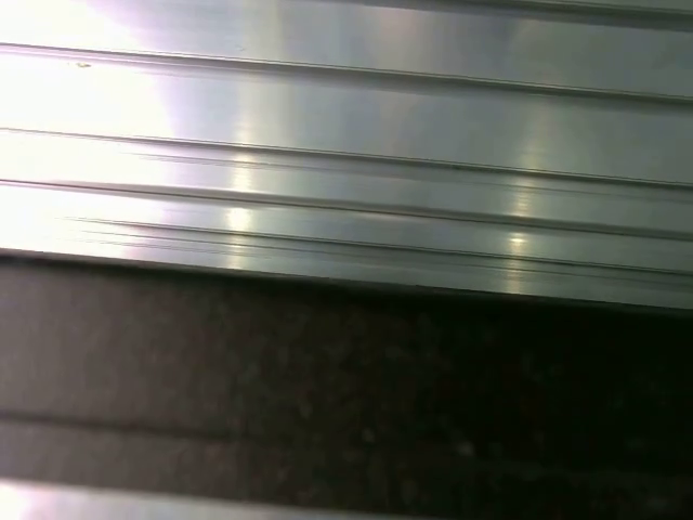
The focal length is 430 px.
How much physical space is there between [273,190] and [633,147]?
0.165 m

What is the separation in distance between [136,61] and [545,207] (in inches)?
7.96

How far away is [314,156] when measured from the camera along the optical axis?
197 mm

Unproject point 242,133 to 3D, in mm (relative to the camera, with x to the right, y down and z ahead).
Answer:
(-47, -62, 197)

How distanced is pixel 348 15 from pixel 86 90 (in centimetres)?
12.7

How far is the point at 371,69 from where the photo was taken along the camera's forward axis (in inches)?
7.69

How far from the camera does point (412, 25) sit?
0.195 m

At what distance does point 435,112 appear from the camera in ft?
0.639

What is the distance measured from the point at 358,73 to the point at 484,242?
3.87 inches

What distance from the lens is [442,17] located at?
0.195 m

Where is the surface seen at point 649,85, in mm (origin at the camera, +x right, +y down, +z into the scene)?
(137, -83, 191)

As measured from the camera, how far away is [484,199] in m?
0.199

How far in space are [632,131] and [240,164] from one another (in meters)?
0.179

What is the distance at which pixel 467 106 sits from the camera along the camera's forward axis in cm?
19.4

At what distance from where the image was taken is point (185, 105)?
19.8 cm

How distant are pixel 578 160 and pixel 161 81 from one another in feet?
0.639

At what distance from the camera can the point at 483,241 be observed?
20.6 cm

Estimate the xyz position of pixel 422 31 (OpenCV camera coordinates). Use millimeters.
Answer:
(36, -108, 195)
